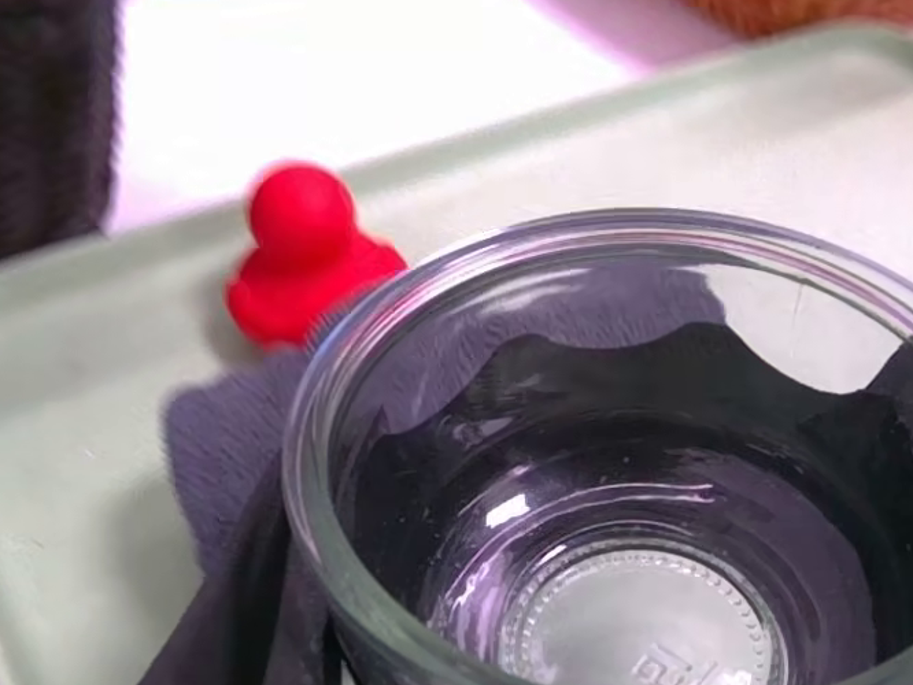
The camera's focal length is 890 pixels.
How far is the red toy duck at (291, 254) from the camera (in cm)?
22.2
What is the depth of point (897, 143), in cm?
33.6
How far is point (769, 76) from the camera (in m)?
0.352
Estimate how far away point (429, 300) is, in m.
0.115
